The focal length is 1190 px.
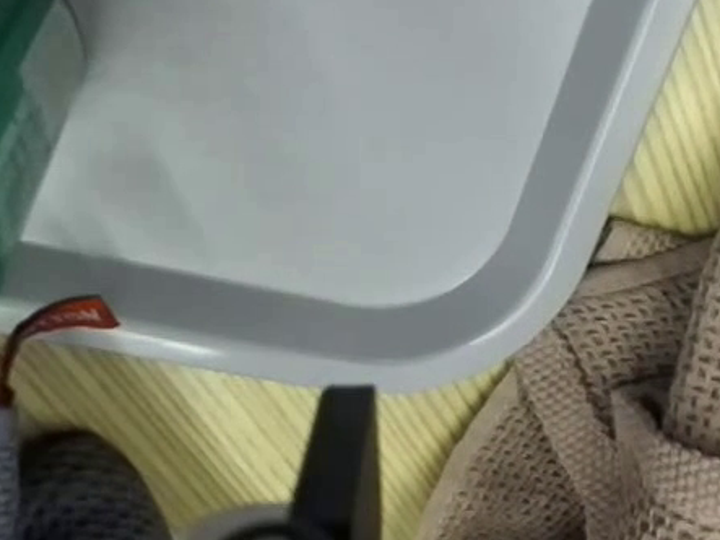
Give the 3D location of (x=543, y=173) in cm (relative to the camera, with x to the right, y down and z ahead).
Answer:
(4.9, -2.5, 30.9)

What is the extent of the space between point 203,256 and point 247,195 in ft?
0.075

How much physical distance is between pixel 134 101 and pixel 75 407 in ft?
0.341

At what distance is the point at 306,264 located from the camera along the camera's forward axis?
0.329 meters

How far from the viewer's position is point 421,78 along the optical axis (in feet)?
0.981

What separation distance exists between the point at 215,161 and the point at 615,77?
104mm

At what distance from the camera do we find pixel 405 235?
32.4 centimetres

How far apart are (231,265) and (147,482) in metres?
0.088

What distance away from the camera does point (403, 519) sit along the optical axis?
387 mm

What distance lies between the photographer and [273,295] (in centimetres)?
33.4

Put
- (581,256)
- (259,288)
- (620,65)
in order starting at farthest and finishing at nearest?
(259,288) > (581,256) > (620,65)

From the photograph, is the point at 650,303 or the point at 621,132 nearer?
the point at 621,132

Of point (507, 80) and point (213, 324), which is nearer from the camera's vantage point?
point (507, 80)

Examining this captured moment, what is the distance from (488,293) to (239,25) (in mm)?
98

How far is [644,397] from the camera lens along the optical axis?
321 millimetres

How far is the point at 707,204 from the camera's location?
32.2 cm

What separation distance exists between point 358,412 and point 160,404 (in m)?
0.224

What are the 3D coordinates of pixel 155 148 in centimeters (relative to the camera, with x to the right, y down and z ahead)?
(-5.1, -3.1, 31.0)

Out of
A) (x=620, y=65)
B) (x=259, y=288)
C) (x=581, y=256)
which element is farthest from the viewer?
(x=259, y=288)

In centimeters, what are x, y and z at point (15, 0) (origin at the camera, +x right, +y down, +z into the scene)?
(-7.1, -5.6, 25.8)

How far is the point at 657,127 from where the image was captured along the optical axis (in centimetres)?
31.0

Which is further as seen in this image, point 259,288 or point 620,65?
point 259,288

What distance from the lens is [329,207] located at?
1.048 feet
